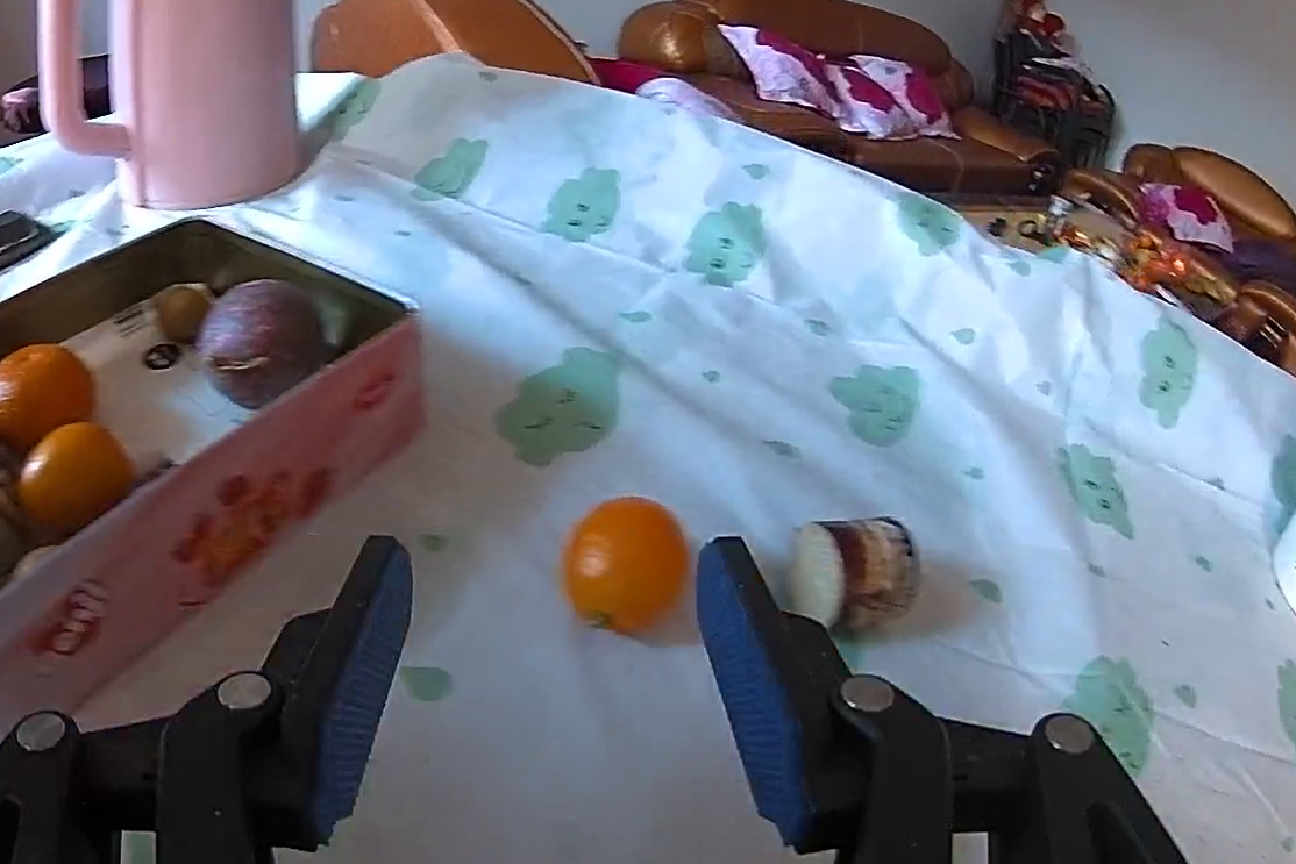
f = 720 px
Prompt: How broad is the orange at pixel (628,552)?
Response: 38 millimetres

Prompt: Compute the norm of the vector from the orange at pixel (628,552) to the tall pink plastic kettle at pixel (201,16).
Response: 395 millimetres

Prompt: Which is closest to the camera between the tall pink plastic kettle at pixel (201,16) and the orange at pixel (628,552)?
Response: The orange

